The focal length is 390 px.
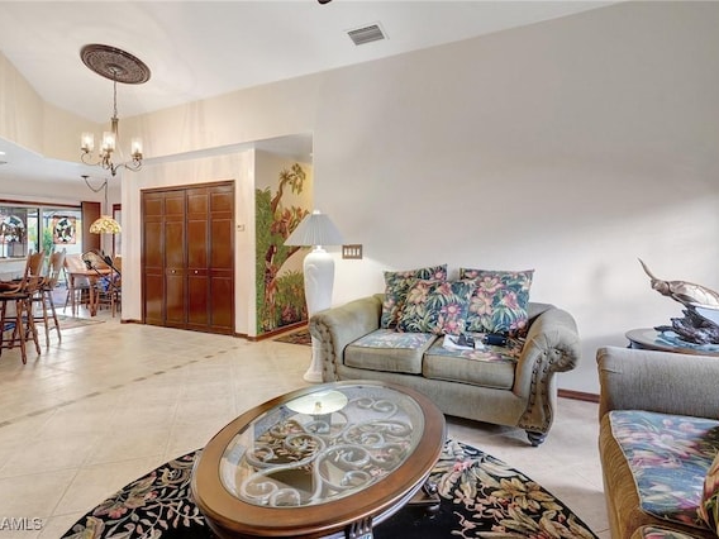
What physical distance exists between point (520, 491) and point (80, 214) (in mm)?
9995

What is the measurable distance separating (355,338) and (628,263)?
7.13 ft

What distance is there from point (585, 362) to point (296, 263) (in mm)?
3948

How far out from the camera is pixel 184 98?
4.97 meters

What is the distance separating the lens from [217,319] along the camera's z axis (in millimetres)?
5313

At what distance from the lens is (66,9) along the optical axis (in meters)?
3.73

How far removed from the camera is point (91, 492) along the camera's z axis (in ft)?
6.29

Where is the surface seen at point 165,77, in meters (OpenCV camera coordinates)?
(-2.27, -2.24, 4.58)

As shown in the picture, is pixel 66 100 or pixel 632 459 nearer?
pixel 632 459

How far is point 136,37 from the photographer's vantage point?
13.1 ft

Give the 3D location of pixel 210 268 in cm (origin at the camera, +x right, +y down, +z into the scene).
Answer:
(-202, -1, 531)

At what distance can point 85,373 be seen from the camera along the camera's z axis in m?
3.67

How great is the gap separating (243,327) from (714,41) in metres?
5.21

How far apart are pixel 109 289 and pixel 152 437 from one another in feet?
20.0

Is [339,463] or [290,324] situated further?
[290,324]

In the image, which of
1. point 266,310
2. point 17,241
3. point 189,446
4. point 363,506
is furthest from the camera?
point 17,241

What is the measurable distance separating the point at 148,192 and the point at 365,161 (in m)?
3.64

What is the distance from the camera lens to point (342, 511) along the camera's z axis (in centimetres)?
110

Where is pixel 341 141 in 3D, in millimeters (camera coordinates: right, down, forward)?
(-192, -1346, 4102)

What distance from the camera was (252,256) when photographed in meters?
4.96

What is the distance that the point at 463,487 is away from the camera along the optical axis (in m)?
1.96

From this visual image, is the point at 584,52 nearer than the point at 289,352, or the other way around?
the point at 584,52

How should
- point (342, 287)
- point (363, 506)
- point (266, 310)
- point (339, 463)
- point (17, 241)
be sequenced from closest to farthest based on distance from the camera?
point (363, 506) < point (339, 463) < point (342, 287) < point (266, 310) < point (17, 241)
